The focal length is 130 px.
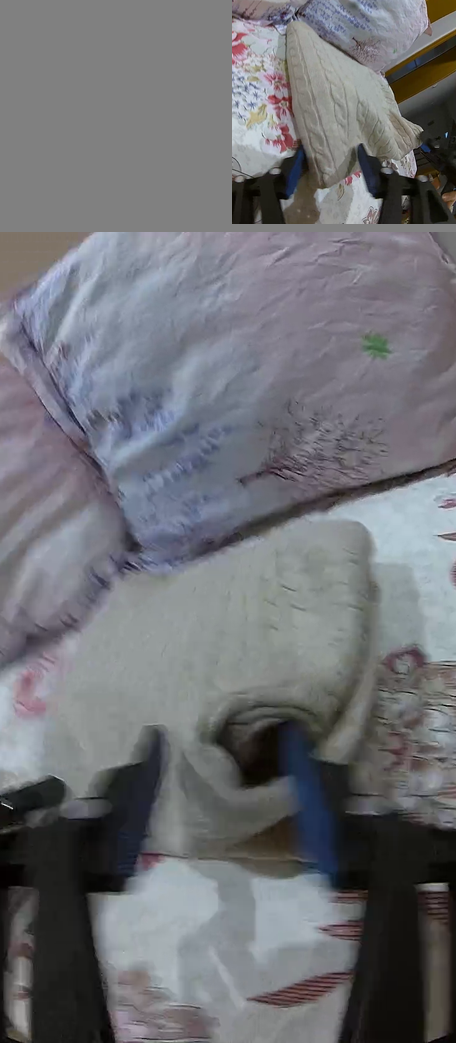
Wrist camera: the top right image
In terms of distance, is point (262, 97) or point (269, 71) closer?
point (262, 97)

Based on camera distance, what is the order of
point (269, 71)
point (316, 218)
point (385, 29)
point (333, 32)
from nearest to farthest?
1. point (316, 218)
2. point (269, 71)
3. point (333, 32)
4. point (385, 29)

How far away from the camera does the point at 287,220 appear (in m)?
0.070

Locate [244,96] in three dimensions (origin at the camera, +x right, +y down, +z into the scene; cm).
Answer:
(-9.6, -1.7, 9.4)

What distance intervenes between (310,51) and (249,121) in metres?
0.111

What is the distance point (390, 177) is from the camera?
0.070 meters

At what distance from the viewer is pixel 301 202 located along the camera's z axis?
90 mm

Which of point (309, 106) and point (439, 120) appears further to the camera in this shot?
point (439, 120)

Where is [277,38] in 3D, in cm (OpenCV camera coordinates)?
(-10.9, -12.7, 16.7)

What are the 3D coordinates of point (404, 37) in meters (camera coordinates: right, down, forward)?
(0.215, -0.255, 0.341)

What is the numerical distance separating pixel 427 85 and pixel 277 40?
180.7 centimetres

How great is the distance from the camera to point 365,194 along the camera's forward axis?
16.4 cm

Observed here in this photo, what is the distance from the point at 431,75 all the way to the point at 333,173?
72.93 inches

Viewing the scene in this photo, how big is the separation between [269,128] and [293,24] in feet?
0.611

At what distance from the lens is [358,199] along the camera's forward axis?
14.6 centimetres

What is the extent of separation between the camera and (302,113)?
115 millimetres

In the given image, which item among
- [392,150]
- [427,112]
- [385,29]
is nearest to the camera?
[392,150]

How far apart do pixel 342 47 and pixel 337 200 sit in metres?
0.349

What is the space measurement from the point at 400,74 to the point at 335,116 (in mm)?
1830

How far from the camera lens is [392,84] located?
68.95 inches

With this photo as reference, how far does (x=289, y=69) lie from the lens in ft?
0.453

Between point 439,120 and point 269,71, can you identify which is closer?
point 269,71

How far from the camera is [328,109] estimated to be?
0.120 metres
